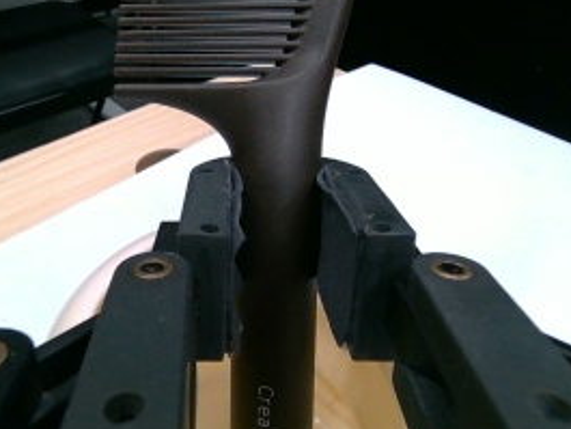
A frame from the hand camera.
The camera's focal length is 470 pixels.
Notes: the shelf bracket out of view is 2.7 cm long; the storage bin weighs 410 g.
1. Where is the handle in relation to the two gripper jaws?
The handle is between the two gripper jaws.
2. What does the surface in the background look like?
It is a flat, white surface with a light wood-coloured strip along its left side.
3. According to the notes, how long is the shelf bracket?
2.7 cm
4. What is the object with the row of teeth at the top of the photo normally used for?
It is normally used for combing hair.
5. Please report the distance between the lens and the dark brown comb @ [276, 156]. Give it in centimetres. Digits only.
9.8
